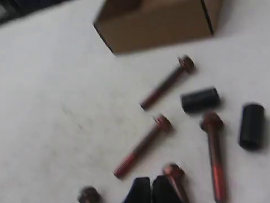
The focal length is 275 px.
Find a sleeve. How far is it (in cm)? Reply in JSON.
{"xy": [200, 100], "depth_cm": 24.4}
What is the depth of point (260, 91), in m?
0.244
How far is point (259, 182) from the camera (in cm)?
19.9
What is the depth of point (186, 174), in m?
0.221
